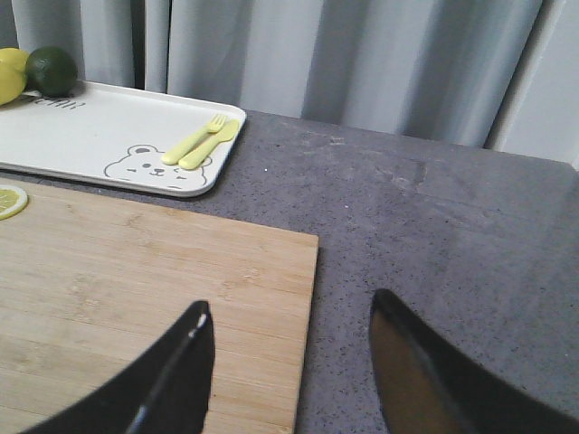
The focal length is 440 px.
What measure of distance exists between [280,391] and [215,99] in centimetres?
57.8

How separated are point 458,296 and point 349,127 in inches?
15.23

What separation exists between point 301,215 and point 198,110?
29.5 cm

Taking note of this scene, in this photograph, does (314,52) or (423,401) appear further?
(314,52)

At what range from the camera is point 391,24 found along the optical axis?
2.178 feet

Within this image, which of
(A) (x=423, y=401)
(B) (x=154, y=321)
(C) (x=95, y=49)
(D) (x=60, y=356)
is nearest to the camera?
(A) (x=423, y=401)

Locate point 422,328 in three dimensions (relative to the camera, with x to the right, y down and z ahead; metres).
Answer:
(0.028, 0.025, 0.091)

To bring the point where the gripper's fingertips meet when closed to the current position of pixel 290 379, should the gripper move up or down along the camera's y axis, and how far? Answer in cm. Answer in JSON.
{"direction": "down", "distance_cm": 8.2}

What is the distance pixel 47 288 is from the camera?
0.335 metres

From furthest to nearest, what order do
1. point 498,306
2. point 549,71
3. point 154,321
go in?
point 549,71, point 498,306, point 154,321

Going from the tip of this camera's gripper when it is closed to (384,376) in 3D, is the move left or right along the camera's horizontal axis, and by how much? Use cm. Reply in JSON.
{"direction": "right", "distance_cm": 1.9}

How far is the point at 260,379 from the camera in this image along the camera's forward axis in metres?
0.292

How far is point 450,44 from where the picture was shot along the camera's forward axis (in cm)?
67.5

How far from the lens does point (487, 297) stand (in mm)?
415

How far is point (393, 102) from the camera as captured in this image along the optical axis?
2.358 ft

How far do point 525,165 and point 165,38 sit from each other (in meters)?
0.586

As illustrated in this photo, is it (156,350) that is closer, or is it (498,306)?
(156,350)

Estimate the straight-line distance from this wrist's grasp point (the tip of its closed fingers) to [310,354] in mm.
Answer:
230

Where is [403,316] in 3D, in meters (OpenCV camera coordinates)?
(0.025, 0.024, 0.097)

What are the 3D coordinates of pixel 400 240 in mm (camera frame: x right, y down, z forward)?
(120, 36, 472)

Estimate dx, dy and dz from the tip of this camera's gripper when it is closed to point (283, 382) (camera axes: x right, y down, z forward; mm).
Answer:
(-5, 83, 176)

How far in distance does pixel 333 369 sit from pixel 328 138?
1.366 ft

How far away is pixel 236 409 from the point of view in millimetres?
273

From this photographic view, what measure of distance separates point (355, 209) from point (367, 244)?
0.217 feet

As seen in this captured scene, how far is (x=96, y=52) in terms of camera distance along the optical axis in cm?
73.2

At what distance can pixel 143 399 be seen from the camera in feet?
0.233

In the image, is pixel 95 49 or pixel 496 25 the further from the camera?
pixel 95 49
